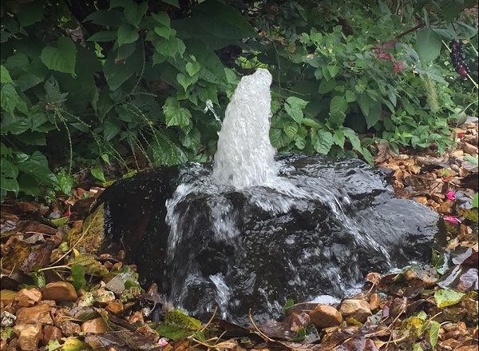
What is the maximum extent of the water spout at [247, 135]?
roughly 0.9 ft
Tell me the width of the water spout at [247, 135] in the real world.
roughly 0.4 ft
depth of the green leaf at [120, 69]
roughly 6.2 ft
Please tell me how long the twig at [78, 240] is.
roughly 0.5 ft
What would a ruler say the wet stone at [264, 234] is, lengthwise?
roughly 2.3 ft
How far does the camera sit from the water spout at [247, 135]?
roughly 6.2 ft
